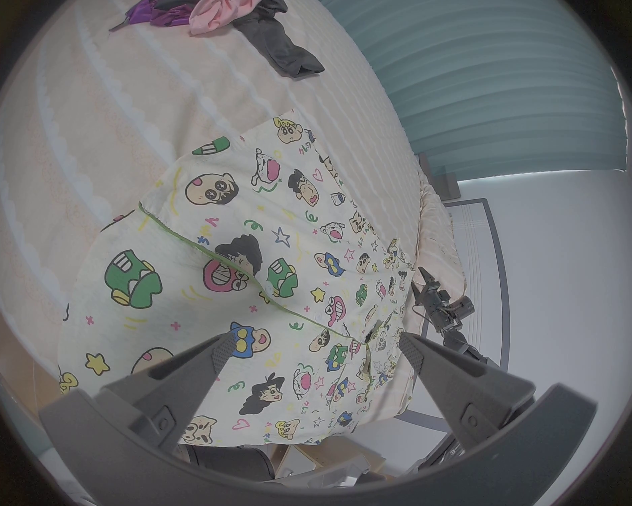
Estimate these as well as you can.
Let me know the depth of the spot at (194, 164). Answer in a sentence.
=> It's 12.9 cm away.
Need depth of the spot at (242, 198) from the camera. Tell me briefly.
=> Depth: 16.7 cm.
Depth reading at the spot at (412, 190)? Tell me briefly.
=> 74.3 cm.
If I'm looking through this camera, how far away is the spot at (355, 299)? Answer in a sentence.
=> Its depth is about 30.7 cm.
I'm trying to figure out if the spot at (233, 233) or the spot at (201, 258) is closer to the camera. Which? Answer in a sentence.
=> The spot at (201, 258) is closer.
